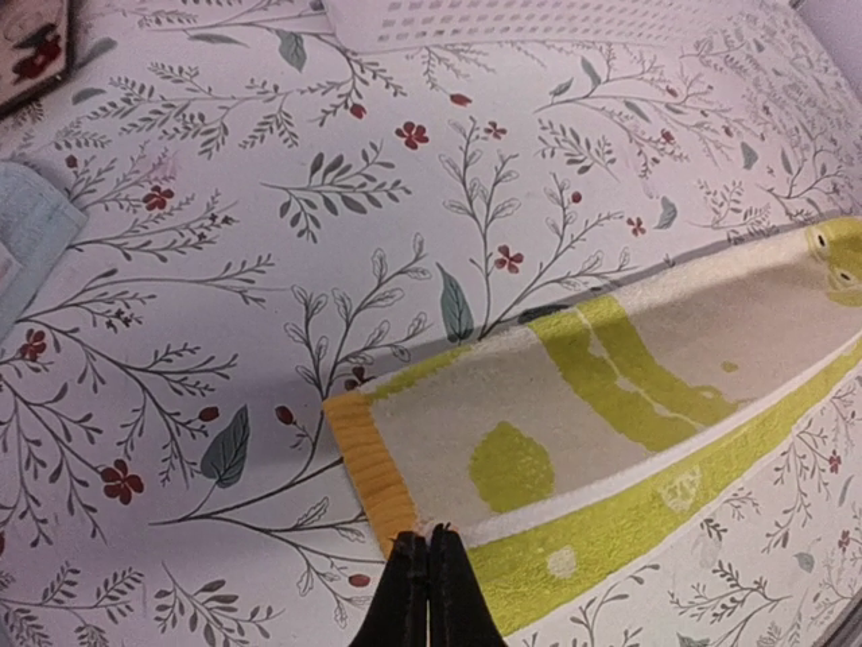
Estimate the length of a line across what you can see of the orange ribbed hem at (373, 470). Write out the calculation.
Real size ≈ 1.6 cm
Opposite edges: (351, 479), (394, 462)
Size in the image = sqrt((394 - 351)^2 + (479 - 462)^2) = 46 px
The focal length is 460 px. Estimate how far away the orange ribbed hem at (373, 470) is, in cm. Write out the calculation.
Depth = focal length * real size / size in the image = 460 * 1.6 / 46 = 16.0 cm
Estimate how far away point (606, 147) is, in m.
0.243
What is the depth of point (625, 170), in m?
0.241
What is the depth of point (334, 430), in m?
0.160
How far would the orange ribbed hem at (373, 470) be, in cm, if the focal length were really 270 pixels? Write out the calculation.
Depth = focal length * real size / size in the image = 270 * 1.6 / 46 = 9.4 cm
